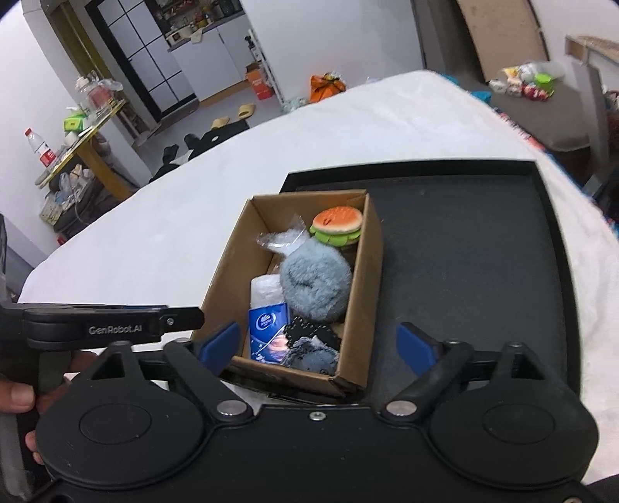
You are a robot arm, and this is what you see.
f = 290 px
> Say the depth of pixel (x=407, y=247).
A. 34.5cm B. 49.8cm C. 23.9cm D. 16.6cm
A
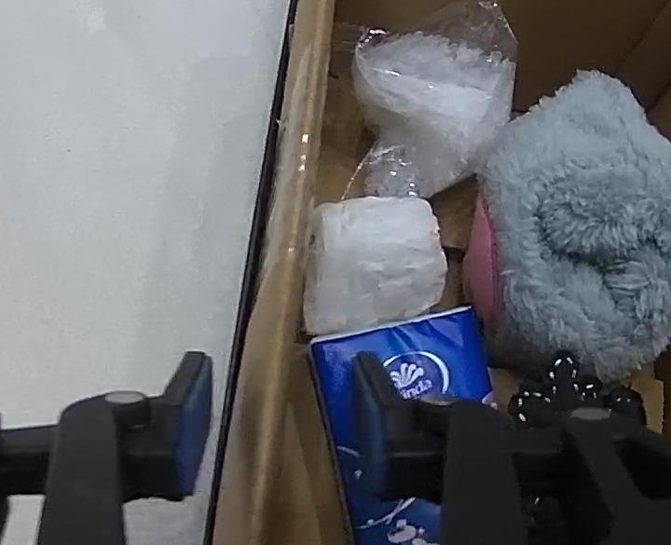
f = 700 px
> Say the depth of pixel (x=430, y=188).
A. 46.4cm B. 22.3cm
B
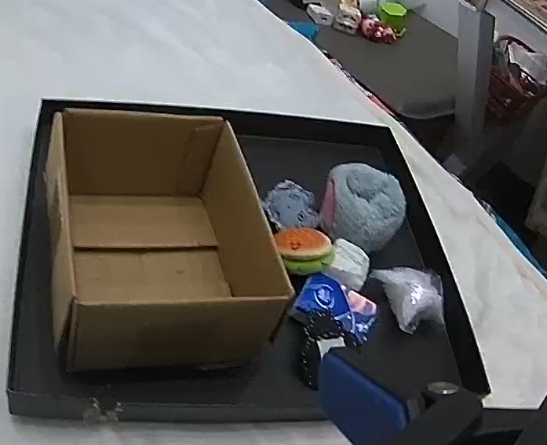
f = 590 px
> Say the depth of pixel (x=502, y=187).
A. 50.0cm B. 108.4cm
B
